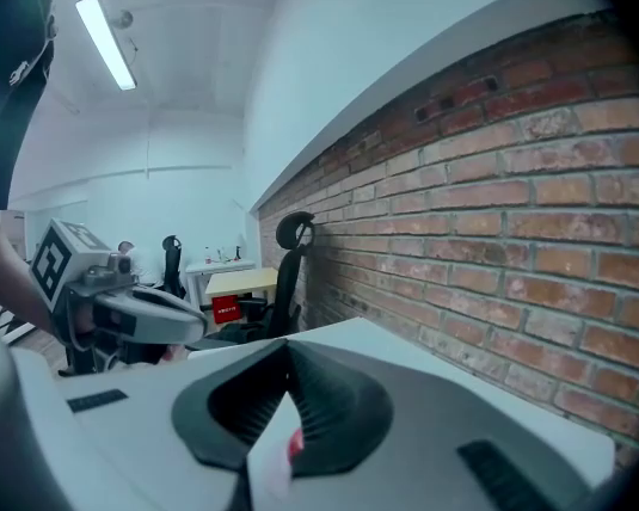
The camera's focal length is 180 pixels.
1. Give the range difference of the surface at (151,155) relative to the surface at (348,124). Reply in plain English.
It's 100.1 cm farther away.
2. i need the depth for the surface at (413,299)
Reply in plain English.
That's 47.6 cm.
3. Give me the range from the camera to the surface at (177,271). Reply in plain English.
Depth: 158.7 cm.
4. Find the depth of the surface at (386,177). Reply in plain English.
Roughly 51.9 cm from the viewpoint.
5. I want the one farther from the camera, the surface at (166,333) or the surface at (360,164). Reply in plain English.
The surface at (360,164) lies farther out.
